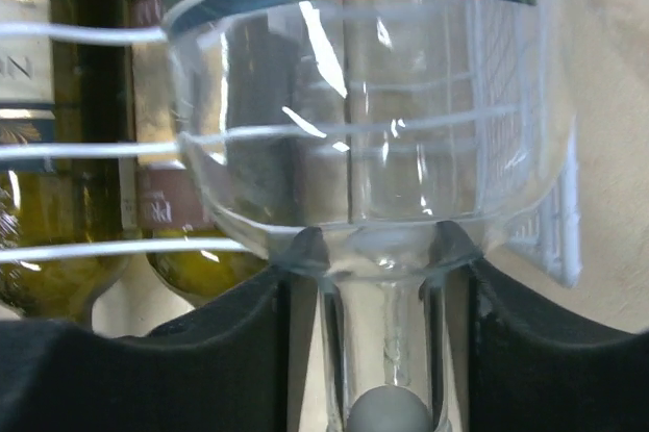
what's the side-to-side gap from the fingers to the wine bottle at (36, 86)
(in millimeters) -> 154 mm left
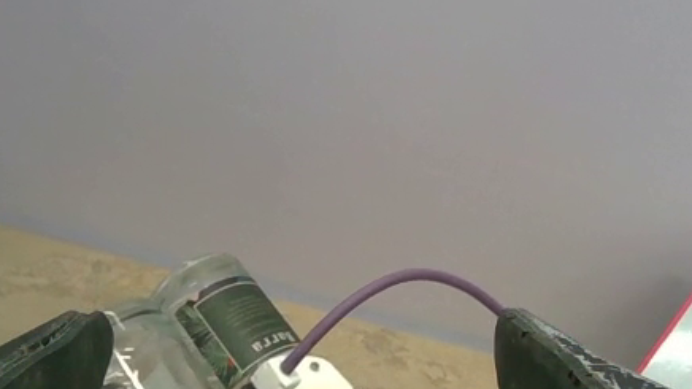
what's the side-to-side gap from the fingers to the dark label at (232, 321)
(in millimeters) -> 69 mm left
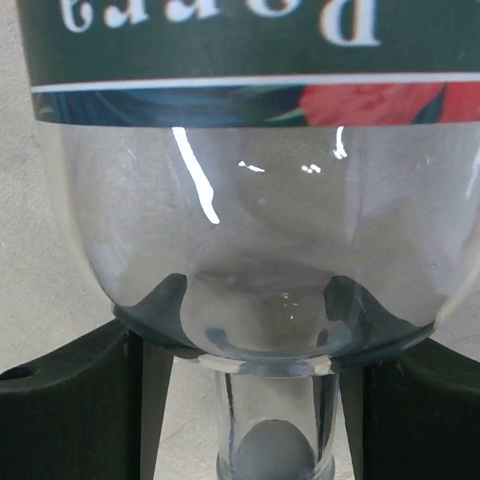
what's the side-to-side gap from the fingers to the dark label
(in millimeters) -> 17 mm left
